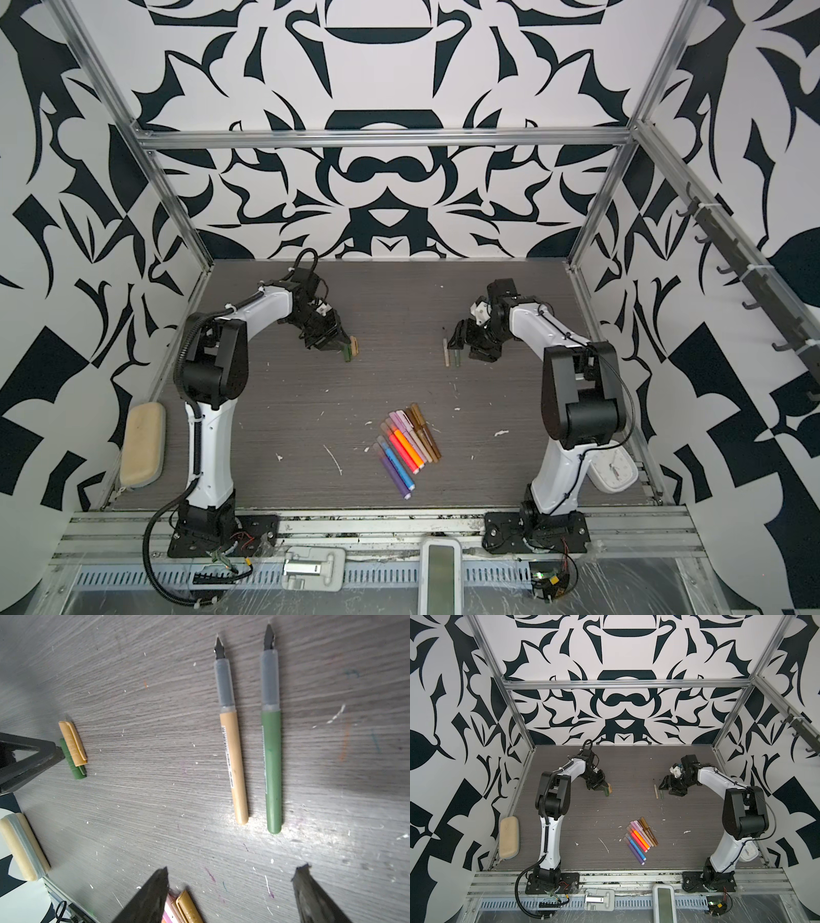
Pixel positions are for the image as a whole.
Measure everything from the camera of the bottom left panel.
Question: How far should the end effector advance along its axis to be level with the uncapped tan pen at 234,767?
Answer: 63 mm

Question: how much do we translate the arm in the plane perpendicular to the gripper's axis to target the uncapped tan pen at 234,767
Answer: 3 mm to the right / 23 mm up

